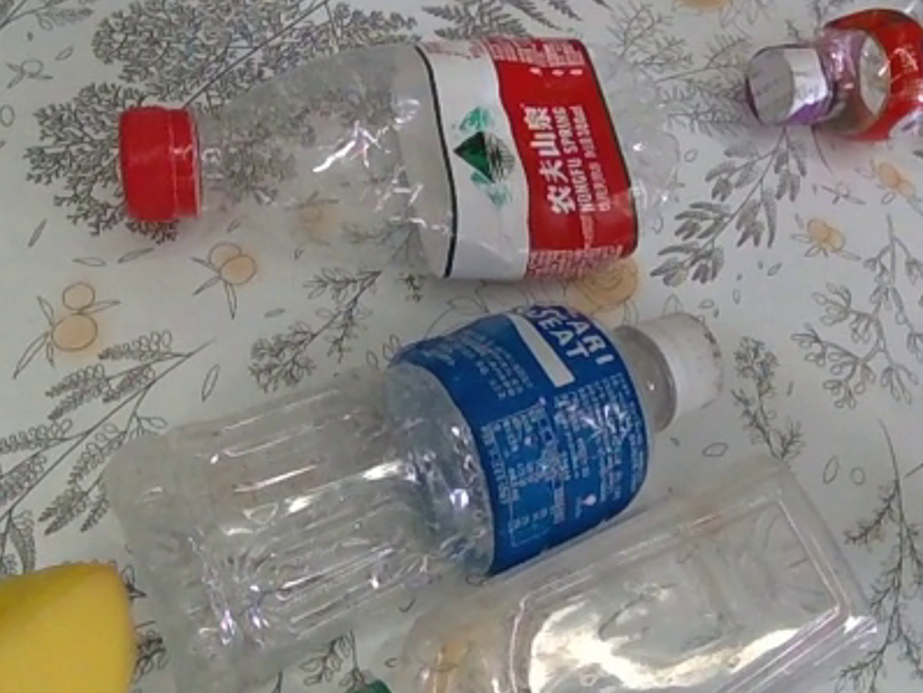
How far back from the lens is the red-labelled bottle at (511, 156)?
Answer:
Its depth is about 11.2 inches.
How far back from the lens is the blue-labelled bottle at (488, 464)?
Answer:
Its depth is about 8.2 inches.
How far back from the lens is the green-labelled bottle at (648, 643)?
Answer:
Its depth is about 8.1 inches.
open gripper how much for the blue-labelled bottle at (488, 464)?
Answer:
2.1 inches, roughly.
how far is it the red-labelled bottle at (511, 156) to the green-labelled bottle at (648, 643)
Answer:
They're about 5.9 inches apart.
